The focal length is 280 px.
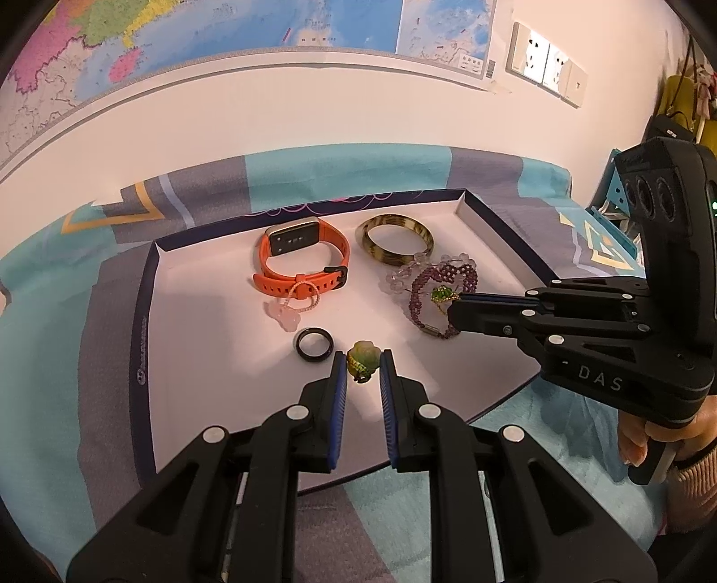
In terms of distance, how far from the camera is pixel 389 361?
0.11m

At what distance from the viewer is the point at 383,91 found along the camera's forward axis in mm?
246

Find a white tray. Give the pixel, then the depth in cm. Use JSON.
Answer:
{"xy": [188, 314], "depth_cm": 16.1}

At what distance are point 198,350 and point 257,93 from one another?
0.769 feet

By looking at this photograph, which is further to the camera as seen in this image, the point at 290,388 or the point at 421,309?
the point at 421,309

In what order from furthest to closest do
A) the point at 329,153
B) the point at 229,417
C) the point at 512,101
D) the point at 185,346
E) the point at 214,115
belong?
the point at 512,101 > the point at 329,153 > the point at 214,115 > the point at 185,346 > the point at 229,417

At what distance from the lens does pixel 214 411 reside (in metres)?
0.12

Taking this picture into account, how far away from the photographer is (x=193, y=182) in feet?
0.73

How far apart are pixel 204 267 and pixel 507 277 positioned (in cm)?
25.6

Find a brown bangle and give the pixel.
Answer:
(395, 238)

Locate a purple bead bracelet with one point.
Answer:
(442, 287)

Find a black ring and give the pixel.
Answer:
(314, 344)

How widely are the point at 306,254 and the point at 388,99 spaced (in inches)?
8.08

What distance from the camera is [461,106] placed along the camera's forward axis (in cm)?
28.7

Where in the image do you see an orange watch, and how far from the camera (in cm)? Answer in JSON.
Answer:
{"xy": [300, 260], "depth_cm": 20.5}

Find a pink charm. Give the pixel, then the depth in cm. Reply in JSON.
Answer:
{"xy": [287, 316], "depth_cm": 16.6}

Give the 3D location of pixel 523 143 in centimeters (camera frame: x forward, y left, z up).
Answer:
(36.5, -27.9, 25.1)

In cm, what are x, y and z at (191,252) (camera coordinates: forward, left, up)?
(18.6, 13.4, 2.9)

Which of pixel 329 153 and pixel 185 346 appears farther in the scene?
pixel 329 153

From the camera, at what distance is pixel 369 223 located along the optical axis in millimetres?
235

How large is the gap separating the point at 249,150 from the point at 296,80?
0.289ft

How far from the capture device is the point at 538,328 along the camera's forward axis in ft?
0.34

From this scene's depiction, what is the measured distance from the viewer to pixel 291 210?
0.677ft
